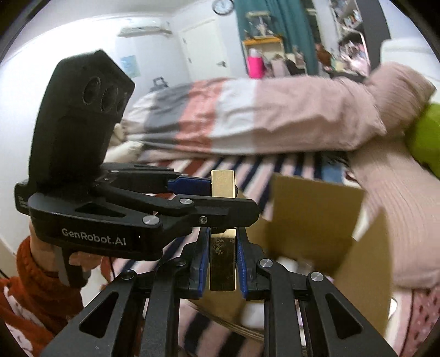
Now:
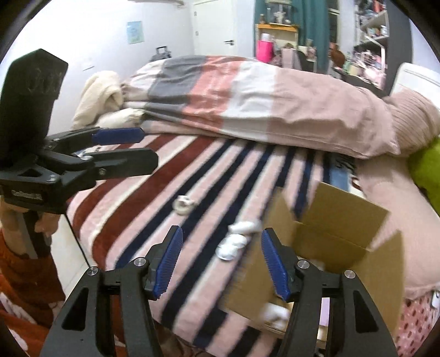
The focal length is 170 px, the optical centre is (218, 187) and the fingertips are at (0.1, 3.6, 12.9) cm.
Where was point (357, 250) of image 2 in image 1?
[342, 243]
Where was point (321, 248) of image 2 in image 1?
[303, 245]
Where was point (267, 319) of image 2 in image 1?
[248, 322]
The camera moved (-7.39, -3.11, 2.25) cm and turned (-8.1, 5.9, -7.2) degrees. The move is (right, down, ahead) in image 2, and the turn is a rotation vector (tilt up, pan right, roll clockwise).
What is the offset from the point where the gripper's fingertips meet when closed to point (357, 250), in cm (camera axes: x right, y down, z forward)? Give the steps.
Match in image 1: (342, 243)
Lens distortion: too large to triangulate
Estimated depth ≈ 18.3 cm
Right of the camera ≈ 21.6 cm
Down from the camera ≈ 9.9 cm
Offset = (right, down, depth) − fingertips = (21.6, 9.9, 18.3) − (0.1, 3.6, 12.9) = (21.5, 6.3, 5.4) cm
Between the fingers? no
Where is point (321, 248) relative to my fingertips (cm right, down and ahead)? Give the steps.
Match in image 1: (303, 245)
Lens distortion: too large to triangulate
Estimated depth ≈ 22.7 cm
Right of the camera ≈ 16.8 cm
Down from the camera ≈ 10.1 cm
Offset = (right, down, depth) − fingertips = (16.8, 10.1, 22.7) − (0.1, 3.6, 12.9) = (16.7, 6.5, 9.8) cm
Between the fingers? no
